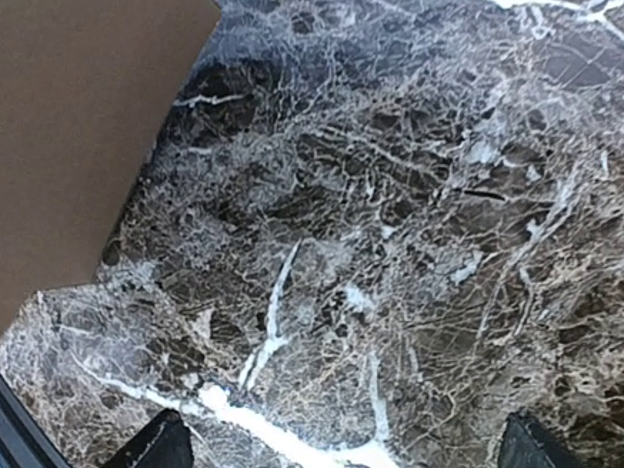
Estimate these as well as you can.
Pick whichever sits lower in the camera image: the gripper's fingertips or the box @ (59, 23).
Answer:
The gripper's fingertips
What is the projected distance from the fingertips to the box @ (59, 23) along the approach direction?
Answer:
4 inches
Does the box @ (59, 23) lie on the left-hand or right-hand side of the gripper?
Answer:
Left
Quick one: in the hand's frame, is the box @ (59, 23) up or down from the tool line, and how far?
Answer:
Up by 3 inches
